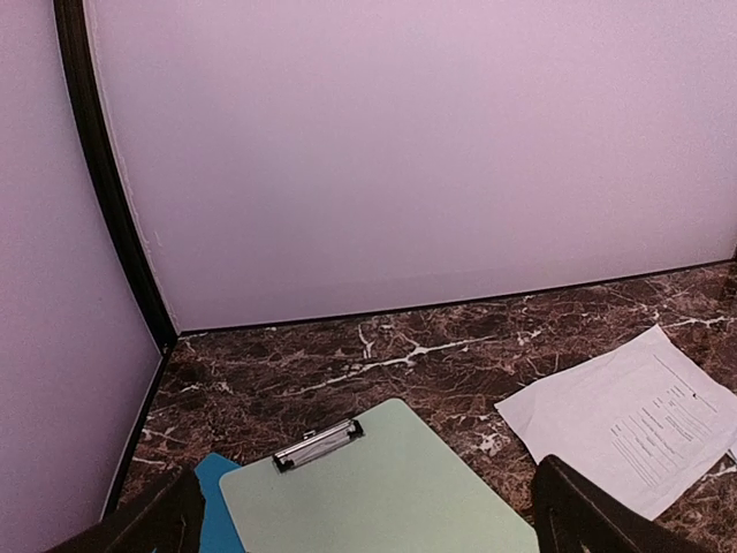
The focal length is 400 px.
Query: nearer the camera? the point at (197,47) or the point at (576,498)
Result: The point at (576,498).
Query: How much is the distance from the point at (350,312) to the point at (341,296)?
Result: 3.2 cm.
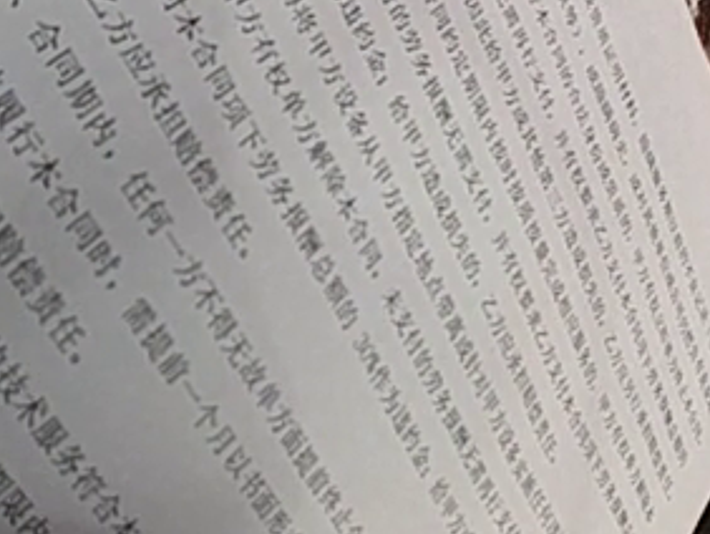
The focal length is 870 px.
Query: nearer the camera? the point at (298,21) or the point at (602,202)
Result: The point at (298,21).
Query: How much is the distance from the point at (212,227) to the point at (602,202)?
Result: 9.1 cm.
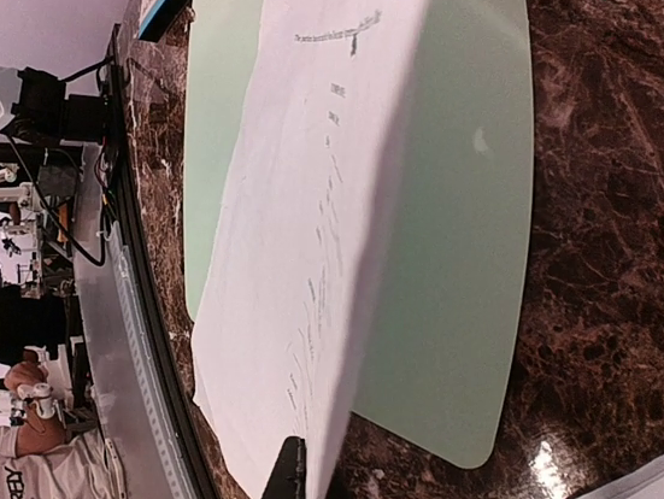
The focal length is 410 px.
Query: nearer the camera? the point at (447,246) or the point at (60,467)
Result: The point at (447,246).
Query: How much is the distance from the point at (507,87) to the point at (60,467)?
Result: 116.6 cm.
